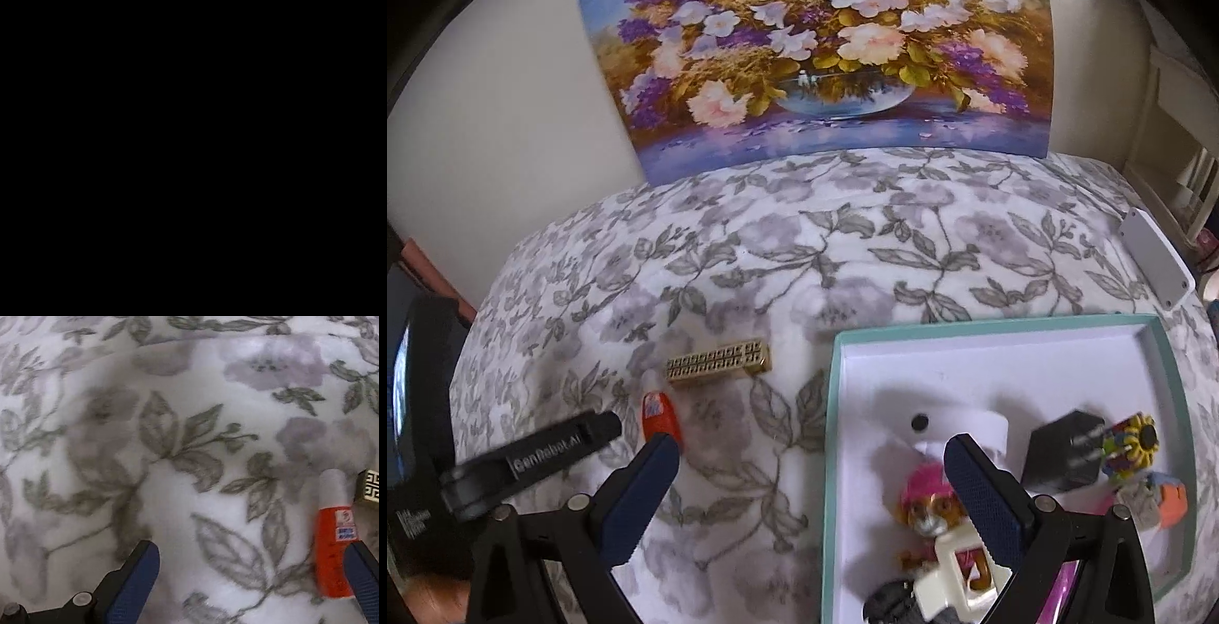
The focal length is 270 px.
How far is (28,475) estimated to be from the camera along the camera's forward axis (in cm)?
18.9

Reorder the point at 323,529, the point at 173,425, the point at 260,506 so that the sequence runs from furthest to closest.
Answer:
the point at 173,425 → the point at 260,506 → the point at 323,529

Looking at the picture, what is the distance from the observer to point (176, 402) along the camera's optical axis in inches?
7.26

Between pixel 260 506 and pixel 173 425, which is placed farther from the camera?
pixel 173 425

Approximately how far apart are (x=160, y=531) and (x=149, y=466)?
4.2cm

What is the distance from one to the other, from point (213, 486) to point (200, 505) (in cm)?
1.4

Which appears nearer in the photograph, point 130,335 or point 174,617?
point 174,617

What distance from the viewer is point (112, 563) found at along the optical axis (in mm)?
161

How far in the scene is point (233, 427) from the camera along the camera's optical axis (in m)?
0.173

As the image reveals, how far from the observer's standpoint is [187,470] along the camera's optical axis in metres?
0.169

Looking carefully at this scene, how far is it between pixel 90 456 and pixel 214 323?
143 mm

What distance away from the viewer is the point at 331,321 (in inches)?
7.41

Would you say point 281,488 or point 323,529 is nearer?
point 323,529

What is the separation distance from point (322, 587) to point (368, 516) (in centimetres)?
5.7

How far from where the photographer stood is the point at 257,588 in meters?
0.143

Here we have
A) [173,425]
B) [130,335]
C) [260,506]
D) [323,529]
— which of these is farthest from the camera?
[130,335]

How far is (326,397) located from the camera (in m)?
0.169

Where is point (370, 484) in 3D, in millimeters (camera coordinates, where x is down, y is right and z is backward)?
(9, 105, -134)

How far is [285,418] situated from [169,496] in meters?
0.091

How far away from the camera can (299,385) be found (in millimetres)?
175

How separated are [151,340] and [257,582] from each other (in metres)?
0.197

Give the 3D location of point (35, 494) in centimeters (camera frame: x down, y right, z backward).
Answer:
(1.7, -12.0, -18.3)

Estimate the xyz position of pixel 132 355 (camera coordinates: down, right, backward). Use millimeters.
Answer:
(-85, -47, -191)
